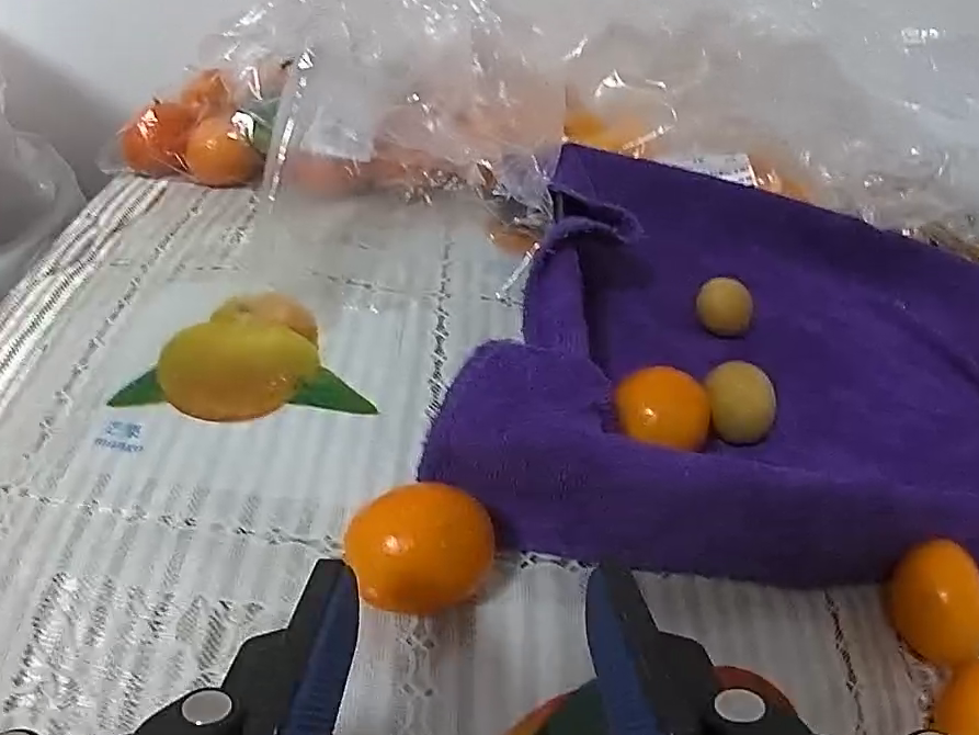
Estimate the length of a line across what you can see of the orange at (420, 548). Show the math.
Real span ≈ 3.0 cm
Edges: (397, 488), (444, 608)
Span in pixels = √((444 - 397)² + (608 - 488)²) = 129 px
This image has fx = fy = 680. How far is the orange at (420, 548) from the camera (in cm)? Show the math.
Depth = focal length × real span / span in pixels = 680 × 3.0 / 129 = 15.8 cm
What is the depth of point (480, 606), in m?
0.17
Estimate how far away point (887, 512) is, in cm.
16.6
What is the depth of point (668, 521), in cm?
17.2
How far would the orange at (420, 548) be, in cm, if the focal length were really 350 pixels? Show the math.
Depth = focal length × real span / span in pixels = 350 × 3.0 / 129 = 8.1 cm
